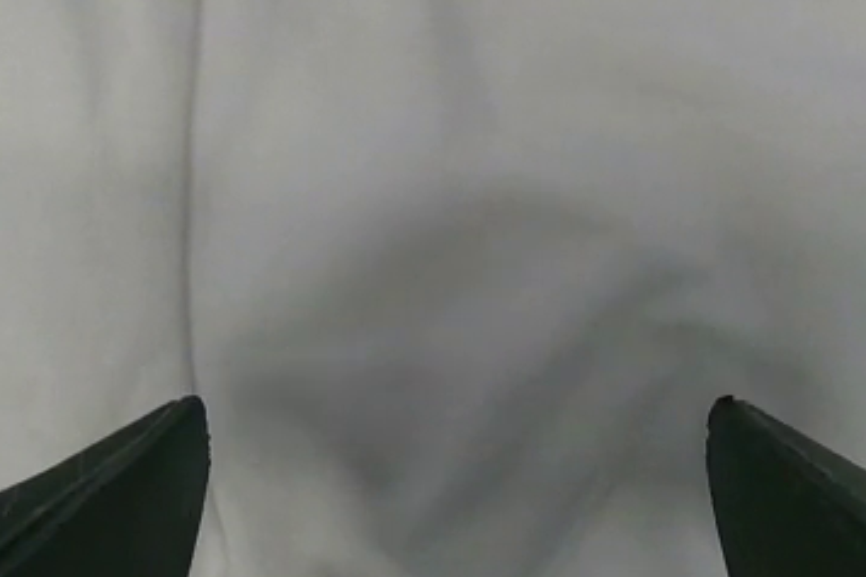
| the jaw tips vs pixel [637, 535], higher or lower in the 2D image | higher |
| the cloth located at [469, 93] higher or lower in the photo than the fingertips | higher |
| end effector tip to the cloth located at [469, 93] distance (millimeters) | 51 |
